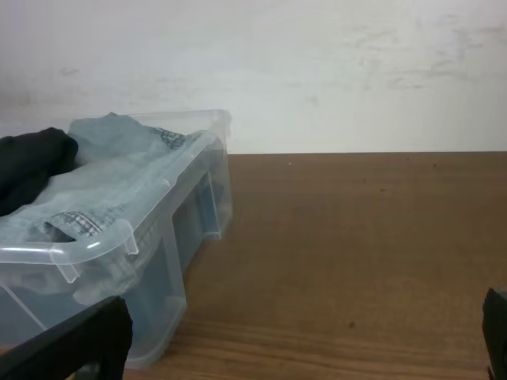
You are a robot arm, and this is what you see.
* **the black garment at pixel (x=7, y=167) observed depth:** 30.4 centimetres
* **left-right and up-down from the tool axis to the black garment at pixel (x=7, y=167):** 25.7 centimetres to the left, 3.7 centimetres down
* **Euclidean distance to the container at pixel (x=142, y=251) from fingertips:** 17.7 centimetres
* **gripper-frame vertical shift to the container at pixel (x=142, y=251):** 6.7 centimetres down
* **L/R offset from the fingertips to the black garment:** 25.7 centimetres to the left
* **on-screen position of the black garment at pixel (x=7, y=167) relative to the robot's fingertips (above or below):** above
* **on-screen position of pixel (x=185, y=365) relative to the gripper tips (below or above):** below
